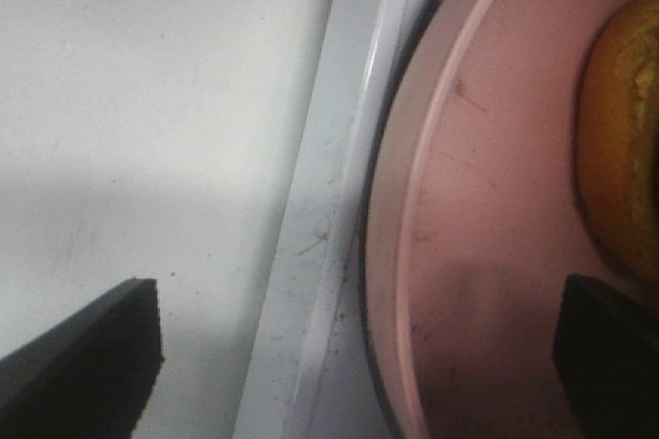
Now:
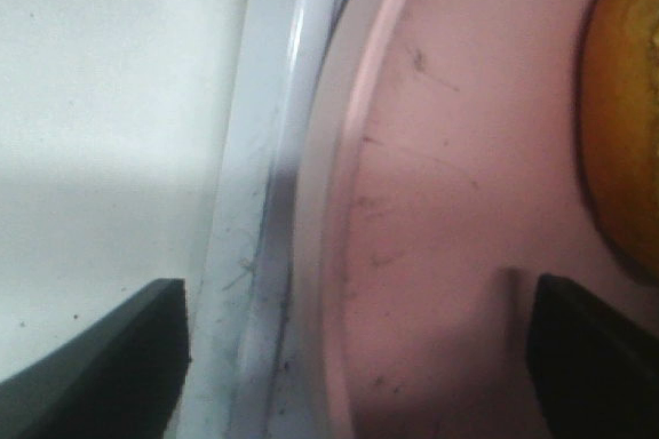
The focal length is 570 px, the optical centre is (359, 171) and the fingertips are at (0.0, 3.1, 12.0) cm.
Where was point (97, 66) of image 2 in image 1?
[205, 77]
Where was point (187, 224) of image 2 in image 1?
[264, 207]
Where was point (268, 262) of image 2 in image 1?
[338, 233]
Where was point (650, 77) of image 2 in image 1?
[631, 108]
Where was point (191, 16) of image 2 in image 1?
[278, 40]
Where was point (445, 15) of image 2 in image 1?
[480, 53]
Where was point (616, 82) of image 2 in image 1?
[605, 111]
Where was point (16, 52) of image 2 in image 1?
[149, 63]
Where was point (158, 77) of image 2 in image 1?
[249, 88]
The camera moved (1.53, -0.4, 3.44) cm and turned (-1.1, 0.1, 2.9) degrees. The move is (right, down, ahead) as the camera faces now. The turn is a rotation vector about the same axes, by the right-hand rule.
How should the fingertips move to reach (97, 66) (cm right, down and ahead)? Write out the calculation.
Match in image 1: (205, 77)
Lens distortion: small
With the camera's turn undone = (205, 77) rotated by (1.1, -0.1, -2.9) degrees = (199, 74)
Disparity in x = 199 - 97 = 102 px
Pixels from centre = 199 - 359 = -160 px
Depth = (focal length × move right - pixels from centre × move ahead) / disparity = (570 × 1.53 - (-160) × 3.44) / 102 = (872.1 - (-550.4)) / 102 = 1422.5 / 102 = 13.9 cm
Right of the camera = (x - centre x) × depth / focal length = (97 - 359) × 13.9 / 570 = -6.4 cm
Down from the camera = (y - centre y) × depth / focal length = (66 - 171) × 13.9 / 570 = -2.6 cm
From the fingertips = (right, down, depth) - fingertips = (-6.4, -2.6, 13.9) - (0.0, 3.1, 12.0) = (-6.4, -5.7, 1.9) cm
Between the fingers? no
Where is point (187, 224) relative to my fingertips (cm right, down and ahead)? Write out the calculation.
Match in image 1: (264, 207)
Lens distortion: small
With the camera's turn undone = (264, 207) rotated by (1.1, -0.1, -2.9) degrees = (265, 201)
Disparity in x = 265 - 187 = 78 px
Pixels from centre = 265 - 359 = -94 px
Depth = (focal length × move right - pixels from centre × move ahead) / disparity = (570 × 1.53 - (-94) × 3.44) / 78 = (872.1 - (-323.36)) / 78 = 1195.46 / 78 = 15.3 cm
Right of the camera = (x - centre x) × depth / focal length = (187 - 359) × 15.3 / 570 = -4.6 cm
Down from the camera = (y - centre y) × depth / focal length = (224 - 171) × 15.3 / 570 = 1.4 cm
From the fingertips = (right, down, depth) - fingertips = (-4.6, 1.4, 15.3) - (0.0, 3.1, 12.0) = (-4.6, -1.7, 3.3) cm
Between the fingers? no
